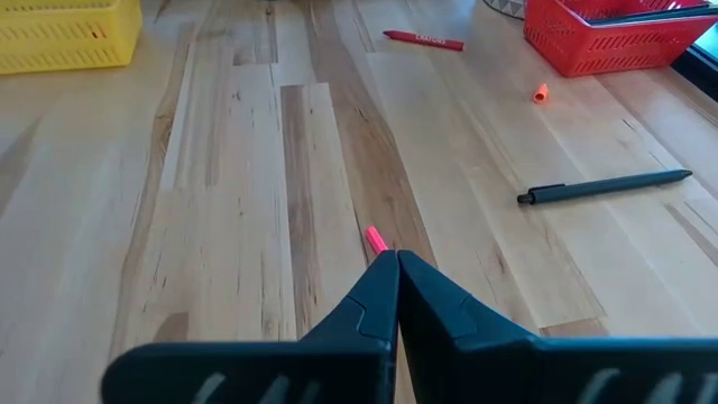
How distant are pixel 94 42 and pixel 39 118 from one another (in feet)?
0.264

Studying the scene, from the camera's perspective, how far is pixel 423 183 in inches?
10.46

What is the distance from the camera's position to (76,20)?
29.8 cm

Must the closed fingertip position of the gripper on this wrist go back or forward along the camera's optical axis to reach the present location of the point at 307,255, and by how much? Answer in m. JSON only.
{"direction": "forward", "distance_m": 0.115}

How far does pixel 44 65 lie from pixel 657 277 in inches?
19.95

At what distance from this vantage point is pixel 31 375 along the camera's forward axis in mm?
176

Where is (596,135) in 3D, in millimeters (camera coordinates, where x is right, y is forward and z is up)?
(196, 308, 57)

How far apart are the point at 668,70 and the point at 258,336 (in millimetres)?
465

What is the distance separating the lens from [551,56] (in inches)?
14.60

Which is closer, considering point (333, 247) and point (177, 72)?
point (333, 247)

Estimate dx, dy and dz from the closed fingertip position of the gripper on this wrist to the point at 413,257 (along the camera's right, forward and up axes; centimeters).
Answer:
(0.2, -1.0, 0.3)

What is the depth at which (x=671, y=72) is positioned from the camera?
376mm

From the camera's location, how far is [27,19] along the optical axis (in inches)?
11.39

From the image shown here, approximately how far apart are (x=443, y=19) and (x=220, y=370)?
46.9 centimetres

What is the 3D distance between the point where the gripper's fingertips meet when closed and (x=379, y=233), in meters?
0.127

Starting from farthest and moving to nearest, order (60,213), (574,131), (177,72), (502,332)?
(177,72)
(574,131)
(60,213)
(502,332)

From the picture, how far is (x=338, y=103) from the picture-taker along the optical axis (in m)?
0.320

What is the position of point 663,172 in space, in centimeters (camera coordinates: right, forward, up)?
(22.6, 27.4, 2.3)

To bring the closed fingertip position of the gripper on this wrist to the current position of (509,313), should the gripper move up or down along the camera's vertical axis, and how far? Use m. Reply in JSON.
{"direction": "down", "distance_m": 0.045}

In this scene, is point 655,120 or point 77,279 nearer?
point 77,279

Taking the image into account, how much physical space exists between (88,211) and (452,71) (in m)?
0.325

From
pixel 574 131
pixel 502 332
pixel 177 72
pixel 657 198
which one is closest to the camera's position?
pixel 502 332

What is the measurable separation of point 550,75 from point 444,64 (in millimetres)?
106

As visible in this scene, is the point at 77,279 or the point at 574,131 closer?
the point at 77,279

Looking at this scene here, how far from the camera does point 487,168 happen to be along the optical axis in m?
0.277

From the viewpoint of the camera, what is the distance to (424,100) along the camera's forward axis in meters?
0.328

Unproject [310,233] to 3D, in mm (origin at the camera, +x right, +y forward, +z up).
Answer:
(-36, 234, -20)
